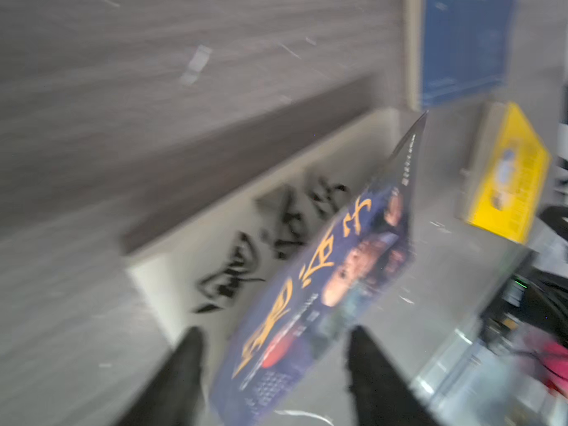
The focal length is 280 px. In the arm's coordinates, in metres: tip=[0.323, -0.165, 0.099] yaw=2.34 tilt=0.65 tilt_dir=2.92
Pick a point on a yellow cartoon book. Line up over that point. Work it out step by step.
Yellow cartoon book: at (503, 186)
Going straight down, the gripper lands at: (193, 259)
Offset right in the picture ~ 0.412 m
Offset up in the picture ~ 0.014 m
Picture right, in the arm's axes = (cos(yaw), sin(yaw)) = (cos(2.34), sin(2.34)) = (-0.696, 0.718)
Picture up, in the arm's axes = (-sin(yaw), cos(yaw)) = (-0.718, -0.696)
Move = offset right * picture right + offset up * picture up = 0.412 * (-0.696, 0.718) + 0.014 * (-0.718, -0.696) = (-0.297, 0.286) m
Target = tip + move = (0.323, -0.165) + (-0.297, 0.286) = (0.026, 0.121) m
Length of the move = sqrt((-0.297)**2 + 0.286**2) = 0.412 m
Lined up before the move (within 0.02 m)? 0.412 >= 0.02, so no
